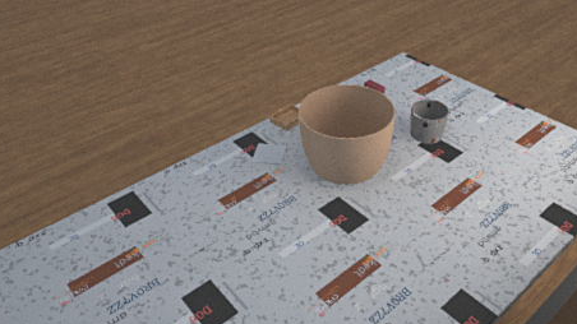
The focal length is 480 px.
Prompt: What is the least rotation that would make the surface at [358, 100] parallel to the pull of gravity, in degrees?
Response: 2 degrees.

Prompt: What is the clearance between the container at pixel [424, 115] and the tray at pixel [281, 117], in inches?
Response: 10.0 inches.

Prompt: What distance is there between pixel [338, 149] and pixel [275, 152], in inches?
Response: 8.7 inches.

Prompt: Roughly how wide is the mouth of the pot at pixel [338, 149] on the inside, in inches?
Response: 7.6 inches.

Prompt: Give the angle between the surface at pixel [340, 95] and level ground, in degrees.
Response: 89 degrees.

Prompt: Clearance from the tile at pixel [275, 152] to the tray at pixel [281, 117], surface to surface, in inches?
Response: 2.3 inches.

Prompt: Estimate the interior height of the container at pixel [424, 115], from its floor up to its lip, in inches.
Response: 2.6 inches.

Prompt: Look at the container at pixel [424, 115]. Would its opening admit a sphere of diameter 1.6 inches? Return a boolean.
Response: True

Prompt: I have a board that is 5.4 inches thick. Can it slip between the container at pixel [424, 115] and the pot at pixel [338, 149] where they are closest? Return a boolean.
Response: False

